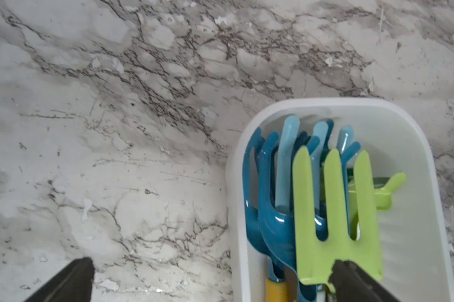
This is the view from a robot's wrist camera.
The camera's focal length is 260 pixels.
Q: What left/right and up/down correction puts the white storage box at (419, 274) dead ahead of the jaws? Tell me briefly.
A: You'd go 15.6cm right and 9.0cm down.
Q: how far till the fingertips are even with the white storage box at (419, 274)
Tell me briefly.
A: The white storage box at (419, 274): 6.1cm.
